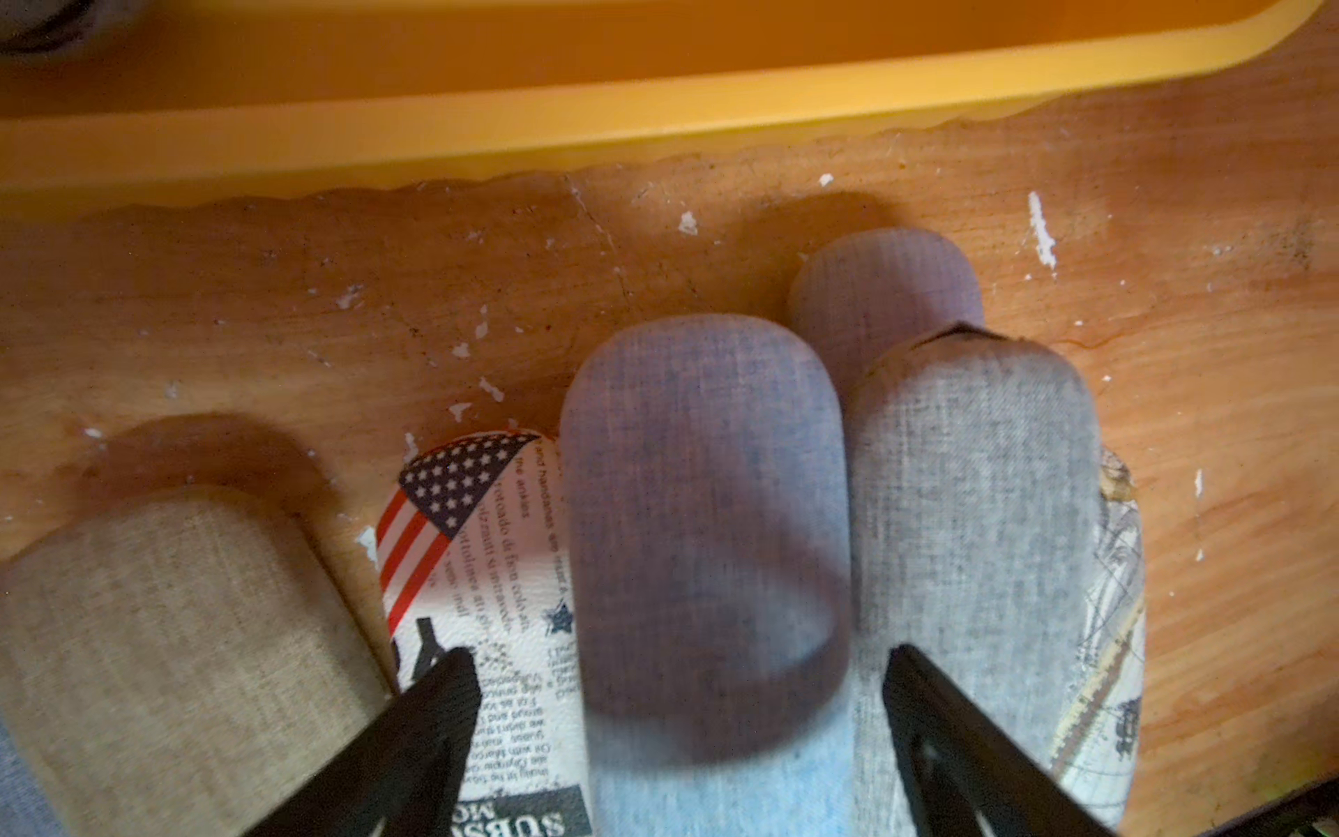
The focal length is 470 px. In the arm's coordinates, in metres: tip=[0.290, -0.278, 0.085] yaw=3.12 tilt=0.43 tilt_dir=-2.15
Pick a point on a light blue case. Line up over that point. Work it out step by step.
Light blue case: at (708, 542)
Spot straight below the gripper: (675, 672)
Gap right in the picture ≈ 0.006 m
Gap up in the picture ≈ 0.026 m
Picture right, in the arm's axes = (cos(yaw), sin(yaw)) = (cos(3.12), sin(3.12)) = (-1.000, 0.022)
Picture up, in the arm's axes = (-sin(yaw), cos(yaw)) = (-0.022, -1.000)
Move = gap right × picture right + gap up × picture up = 0.006 × (-1.000, 0.022) + 0.026 × (-0.022, -1.000) = (-0.007, -0.026) m
New position = tip + move = (0.290, -0.278) + (-0.007, -0.026) = (0.283, -0.304) m
Length of the move = √((-0.007)² + (-0.026)²) = 0.027 m
Lined up to begin with (within 0.02 m)? 0.027 ≥ 0.02, so no
